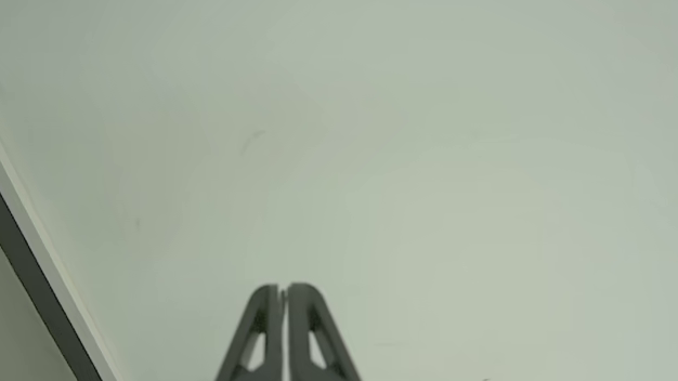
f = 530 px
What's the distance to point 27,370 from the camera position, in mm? 642 mm
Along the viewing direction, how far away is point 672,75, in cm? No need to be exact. 58 cm
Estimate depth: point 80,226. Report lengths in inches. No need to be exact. 25 in
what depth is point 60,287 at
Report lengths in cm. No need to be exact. 67 cm
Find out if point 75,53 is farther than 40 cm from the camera Yes
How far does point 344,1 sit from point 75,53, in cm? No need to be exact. 29 cm
